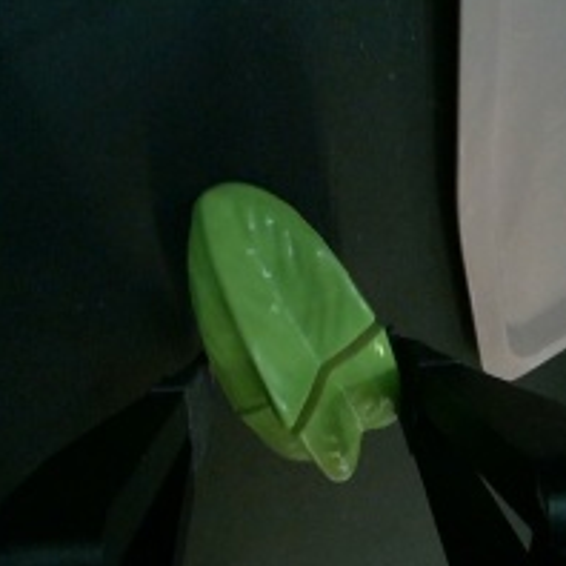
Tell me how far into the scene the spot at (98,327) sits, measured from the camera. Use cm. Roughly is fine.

Approximately 13 cm.

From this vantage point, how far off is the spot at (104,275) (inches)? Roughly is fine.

5 in from the camera.

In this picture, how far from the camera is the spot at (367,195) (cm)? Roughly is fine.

Roughly 14 cm.

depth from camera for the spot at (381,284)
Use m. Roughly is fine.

The spot at (381,284) sits about 0.15 m away.

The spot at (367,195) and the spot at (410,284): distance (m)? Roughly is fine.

I get 0.03 m.

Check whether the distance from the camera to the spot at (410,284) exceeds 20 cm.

no

